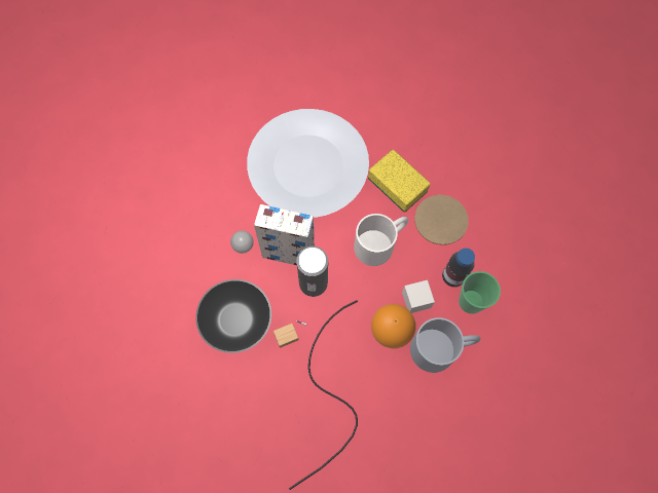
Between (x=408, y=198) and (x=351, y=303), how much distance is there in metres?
0.226

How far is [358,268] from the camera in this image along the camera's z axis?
1215 mm

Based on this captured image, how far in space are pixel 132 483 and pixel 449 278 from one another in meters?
0.650

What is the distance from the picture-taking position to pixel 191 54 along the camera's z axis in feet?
4.517

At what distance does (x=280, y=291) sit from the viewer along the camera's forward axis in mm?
1198

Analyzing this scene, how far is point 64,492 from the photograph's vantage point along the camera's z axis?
1.074 m

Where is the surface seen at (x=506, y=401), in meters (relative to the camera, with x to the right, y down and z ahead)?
(0.310, 0.271, 1.133)

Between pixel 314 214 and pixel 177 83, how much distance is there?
419 mm

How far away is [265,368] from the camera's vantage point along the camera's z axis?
3.769ft

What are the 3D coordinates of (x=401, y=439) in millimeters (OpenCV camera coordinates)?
(124, 330, 1109)

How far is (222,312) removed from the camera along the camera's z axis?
1.179 m

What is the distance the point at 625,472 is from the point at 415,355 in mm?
401

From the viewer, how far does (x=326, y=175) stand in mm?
1277

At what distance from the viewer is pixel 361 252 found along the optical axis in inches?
46.29

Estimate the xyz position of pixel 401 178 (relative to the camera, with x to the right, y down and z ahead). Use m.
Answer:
(0.139, -0.131, 1.237)

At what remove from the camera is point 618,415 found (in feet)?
3.697

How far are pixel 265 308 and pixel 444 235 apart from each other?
1.203 feet

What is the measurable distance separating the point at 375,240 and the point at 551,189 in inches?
14.44
